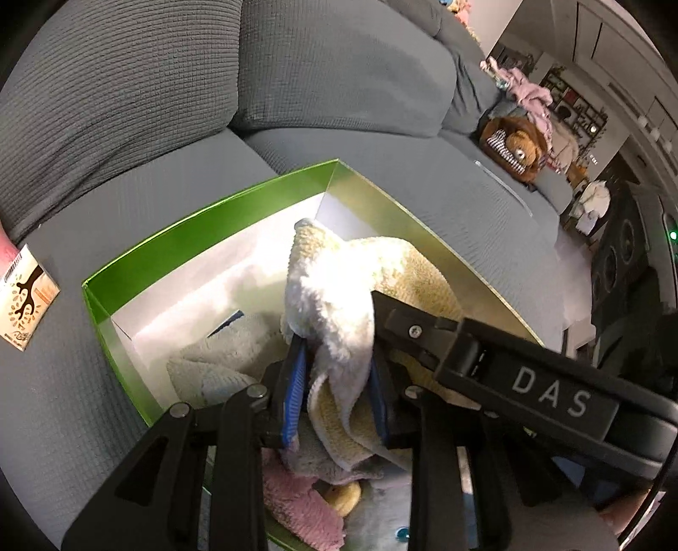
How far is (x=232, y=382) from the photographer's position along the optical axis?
8.6 centimetres

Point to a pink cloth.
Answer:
(297, 500)

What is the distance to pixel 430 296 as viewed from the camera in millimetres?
128

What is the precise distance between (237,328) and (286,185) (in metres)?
0.099

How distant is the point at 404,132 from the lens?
0.540m

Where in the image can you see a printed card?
[26, 297]

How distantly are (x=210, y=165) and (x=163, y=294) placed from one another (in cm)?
20.0

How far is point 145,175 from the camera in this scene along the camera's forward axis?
8.69 inches

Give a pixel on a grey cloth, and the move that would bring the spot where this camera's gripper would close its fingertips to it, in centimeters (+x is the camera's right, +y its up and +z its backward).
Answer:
(220,356), offset (-5.7, -0.3, 1.8)

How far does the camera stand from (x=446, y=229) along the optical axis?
1.088 feet

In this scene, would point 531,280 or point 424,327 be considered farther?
point 531,280

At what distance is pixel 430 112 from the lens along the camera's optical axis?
0.562 m

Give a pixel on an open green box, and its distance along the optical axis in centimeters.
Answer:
(212, 216), 13.0 centimeters

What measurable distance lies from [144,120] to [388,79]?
0.438 meters

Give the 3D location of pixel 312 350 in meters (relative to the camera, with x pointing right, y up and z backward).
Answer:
(-0.010, -0.029, -0.100)

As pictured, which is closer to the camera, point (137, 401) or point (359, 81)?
point (137, 401)

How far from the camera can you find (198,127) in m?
0.259

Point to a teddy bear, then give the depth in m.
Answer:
[517, 148], 0.759 m

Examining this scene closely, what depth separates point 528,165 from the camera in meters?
0.777

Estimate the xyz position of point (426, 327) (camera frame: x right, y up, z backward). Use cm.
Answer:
(3.1, -1.7, -8.6)

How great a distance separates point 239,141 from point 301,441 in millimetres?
364

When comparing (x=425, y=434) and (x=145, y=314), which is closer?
(x=425, y=434)
